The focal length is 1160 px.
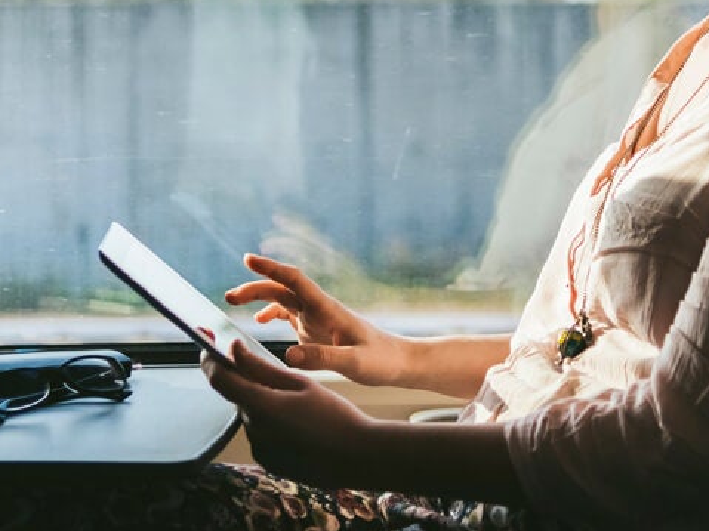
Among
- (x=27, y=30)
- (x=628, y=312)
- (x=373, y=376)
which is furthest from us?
(x=27, y=30)

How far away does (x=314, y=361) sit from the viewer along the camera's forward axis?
1.46 m

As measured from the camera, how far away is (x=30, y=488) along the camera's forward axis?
1.14m

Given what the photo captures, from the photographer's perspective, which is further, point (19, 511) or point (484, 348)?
point (484, 348)

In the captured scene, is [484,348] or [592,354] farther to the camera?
[484,348]

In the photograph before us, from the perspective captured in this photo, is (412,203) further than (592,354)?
Yes

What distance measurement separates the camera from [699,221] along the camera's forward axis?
3.40 ft

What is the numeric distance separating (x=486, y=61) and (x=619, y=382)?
83cm

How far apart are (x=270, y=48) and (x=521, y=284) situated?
543 millimetres

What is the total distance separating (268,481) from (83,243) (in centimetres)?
77

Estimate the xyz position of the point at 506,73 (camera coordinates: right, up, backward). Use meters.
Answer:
(0.24, 0.30, -1.82)

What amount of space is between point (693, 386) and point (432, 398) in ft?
2.87

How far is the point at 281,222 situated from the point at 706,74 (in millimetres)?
768

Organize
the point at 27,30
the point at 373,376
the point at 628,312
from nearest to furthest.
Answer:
the point at 628,312 < the point at 373,376 < the point at 27,30

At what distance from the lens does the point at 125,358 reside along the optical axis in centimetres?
142

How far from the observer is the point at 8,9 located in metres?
1.80

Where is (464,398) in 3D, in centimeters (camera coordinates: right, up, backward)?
(15, -18, -156)

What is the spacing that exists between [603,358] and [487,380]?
23 centimetres

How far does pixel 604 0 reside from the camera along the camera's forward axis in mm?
1807

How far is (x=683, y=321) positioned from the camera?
97 cm

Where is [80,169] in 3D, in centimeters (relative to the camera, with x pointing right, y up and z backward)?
(-42, 15, -182)

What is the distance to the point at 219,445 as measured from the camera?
45.2 inches

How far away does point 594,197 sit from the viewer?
1.34 metres
